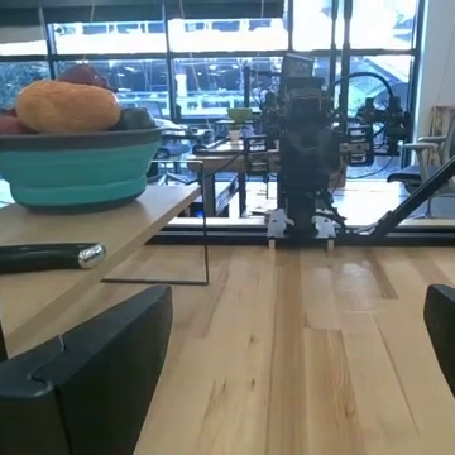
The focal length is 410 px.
Question: How far ahead of your fingertips is the fruit @ [66, 104], counting only the way the gripper faces in centimetres? Format: JSON
Answer: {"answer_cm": 28.6}

Question: Would moving the gripper 8.7 centimeters in its pointing direction leave it still before the knife @ [3, 258]? Format: JSON
Answer: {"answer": true}

Question: what's the side-to-side gap from the fingers to the fruit @ [66, 104]
Answer in centimetres. Format: JSON Use signs: + is left.
Answer: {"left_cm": 19.4}

Question: Horizontal alignment with the knife @ [3, 258] requires moving which way, left or right? Format: JSON
Answer: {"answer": "left"}

